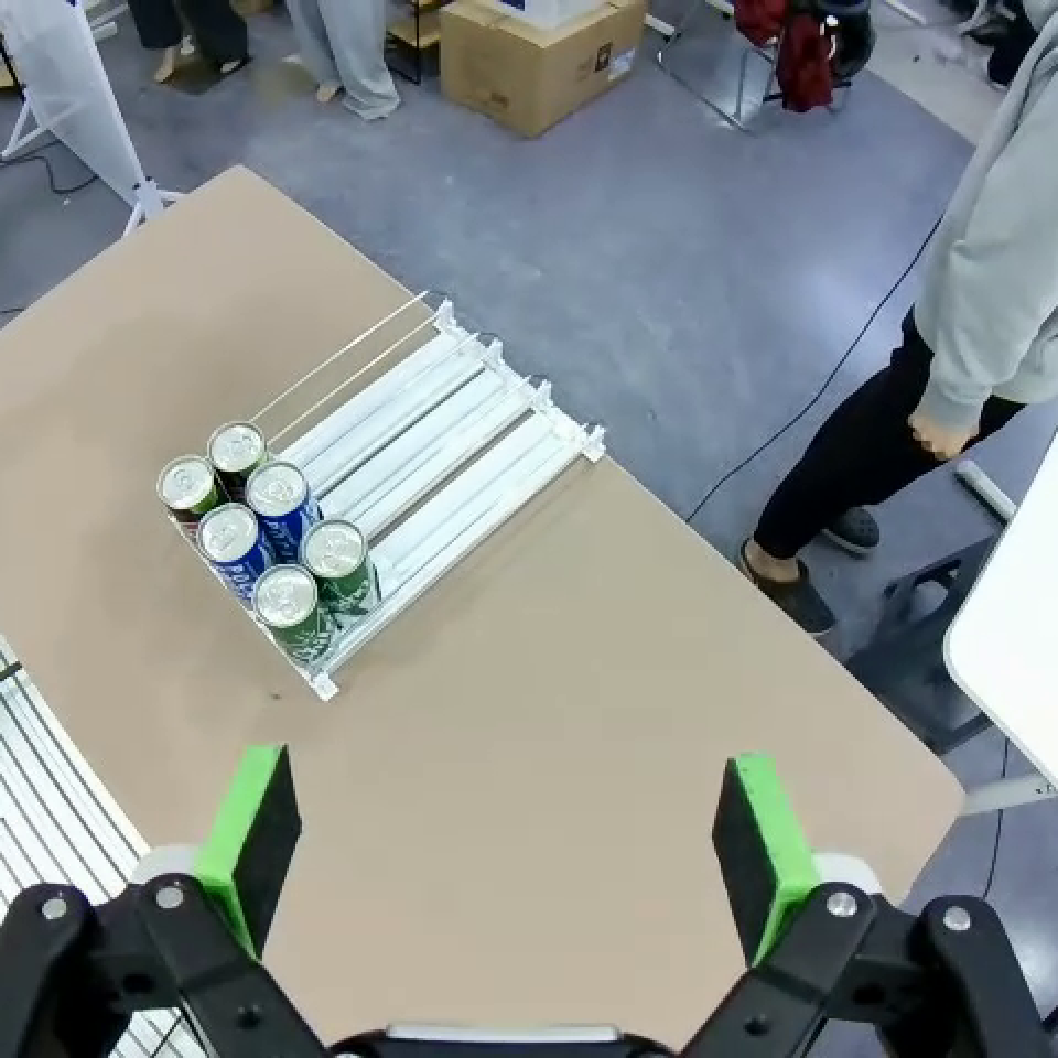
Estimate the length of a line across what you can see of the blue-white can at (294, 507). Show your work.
True size ≈ 4.7 cm
Opposite edges: (261, 524), (313, 498)
Size in the image = √((313 - 261)² + (524 - 498)²) = 58 px
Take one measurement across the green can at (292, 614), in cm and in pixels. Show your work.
True size ≈ 4.8 cm
Opposite edges: (272, 632), (319, 593)
Size in the image = √((319 - 272)² + (632 - 593)²) = 61 px
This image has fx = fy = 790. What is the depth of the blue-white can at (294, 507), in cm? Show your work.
Depth = focal length · true size / size in the image = 790 · 4.7 / 58 = 64.0 cm
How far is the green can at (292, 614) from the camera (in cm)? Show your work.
Depth = focal length · true size / size in the image = 790 · 4.8 / 61 = 62.2 cm
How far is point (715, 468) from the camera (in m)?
1.830
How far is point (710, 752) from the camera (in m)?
0.703
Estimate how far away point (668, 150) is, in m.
2.262
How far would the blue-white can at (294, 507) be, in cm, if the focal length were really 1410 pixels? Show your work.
Depth = focal length · true size / size in the image = 1410 · 4.7 / 58 = 114.3 cm
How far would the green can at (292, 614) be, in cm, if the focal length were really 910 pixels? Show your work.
Depth = focal length · true size / size in the image = 910 · 4.8 / 61 = 71.6 cm
